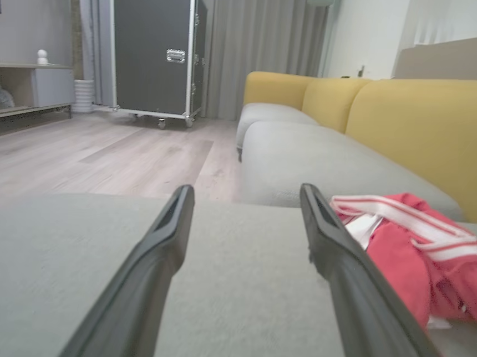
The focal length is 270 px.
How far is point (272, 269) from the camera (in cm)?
30.2
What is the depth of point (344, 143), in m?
1.182
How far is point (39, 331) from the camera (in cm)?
20.7
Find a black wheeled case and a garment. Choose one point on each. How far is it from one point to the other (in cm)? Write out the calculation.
Black wheeled case: pixel (156, 48), depth: about 239.0 cm
Garment: pixel (434, 270), depth: about 24.5 cm
Difference across the image: about 152.6 cm
Depth difference = 239.0 - 24.5 = 214.5 cm
Distance = sqrt(difference across the image^2 + depth difference^2) = sqrt(152.6^2 + 214.5^2) = 263.2 cm
